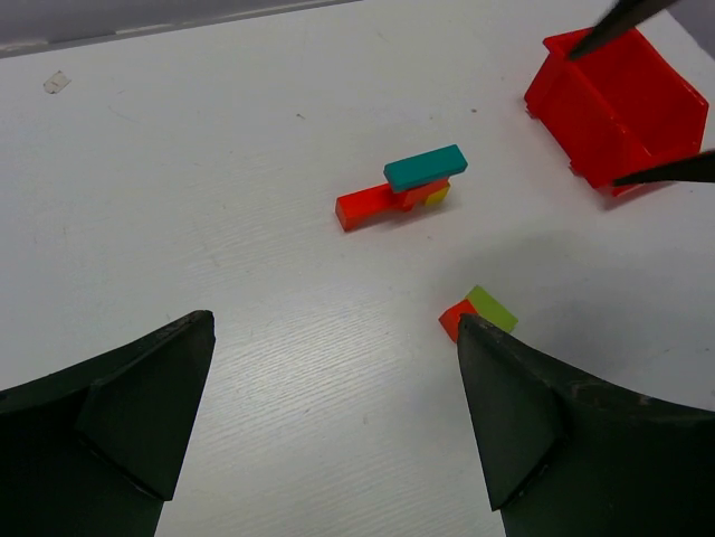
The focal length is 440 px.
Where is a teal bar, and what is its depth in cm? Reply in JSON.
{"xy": [413, 172], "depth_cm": 39.7}
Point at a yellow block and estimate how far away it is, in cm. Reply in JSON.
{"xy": [436, 198], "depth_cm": 44.9}
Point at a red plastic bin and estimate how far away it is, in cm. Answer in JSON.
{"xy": [594, 95], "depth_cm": 43.8}
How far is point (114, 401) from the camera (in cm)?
8.9
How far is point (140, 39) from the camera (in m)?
0.508
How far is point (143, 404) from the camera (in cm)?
10.2
